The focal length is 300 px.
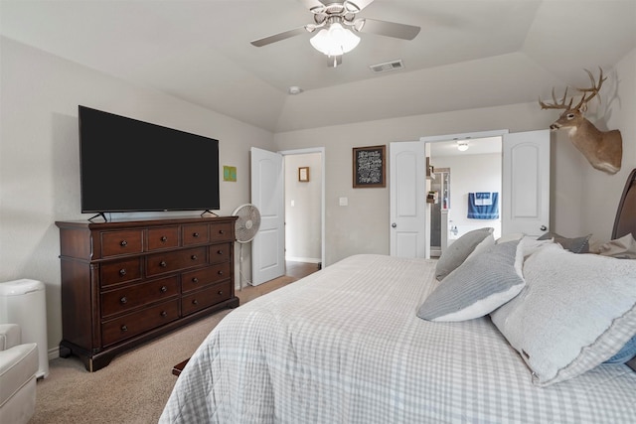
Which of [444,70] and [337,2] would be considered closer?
[337,2]

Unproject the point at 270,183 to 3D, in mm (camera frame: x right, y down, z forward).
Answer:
(-708, -433, 4461)

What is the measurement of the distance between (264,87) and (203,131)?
92 cm

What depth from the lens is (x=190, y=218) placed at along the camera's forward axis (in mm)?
2787

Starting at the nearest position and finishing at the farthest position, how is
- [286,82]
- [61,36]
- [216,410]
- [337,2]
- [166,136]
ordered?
[216,410], [337,2], [61,36], [166,136], [286,82]

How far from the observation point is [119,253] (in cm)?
222

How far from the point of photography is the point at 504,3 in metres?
2.17

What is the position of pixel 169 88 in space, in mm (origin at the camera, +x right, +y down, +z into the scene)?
(-1535, -1273, 3070)

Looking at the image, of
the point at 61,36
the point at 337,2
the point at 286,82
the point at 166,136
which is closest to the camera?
the point at 337,2

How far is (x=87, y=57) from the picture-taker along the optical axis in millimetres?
2396

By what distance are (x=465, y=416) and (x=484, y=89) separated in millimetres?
3498

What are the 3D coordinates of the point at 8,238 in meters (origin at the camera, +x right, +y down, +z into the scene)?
(-2.14, 0.19, 2.06)

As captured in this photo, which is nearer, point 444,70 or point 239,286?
point 444,70

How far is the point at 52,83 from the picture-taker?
226 centimetres

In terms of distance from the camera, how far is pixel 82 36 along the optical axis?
2.24 metres

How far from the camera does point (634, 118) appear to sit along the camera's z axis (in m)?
2.16

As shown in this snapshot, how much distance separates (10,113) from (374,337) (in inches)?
109

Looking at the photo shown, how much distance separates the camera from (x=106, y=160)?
2.35 m

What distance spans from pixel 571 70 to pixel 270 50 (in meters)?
2.82

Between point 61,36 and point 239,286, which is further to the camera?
point 239,286

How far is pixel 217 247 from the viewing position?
10.2ft

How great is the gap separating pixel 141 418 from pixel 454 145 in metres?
6.30

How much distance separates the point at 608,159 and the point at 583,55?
888mm
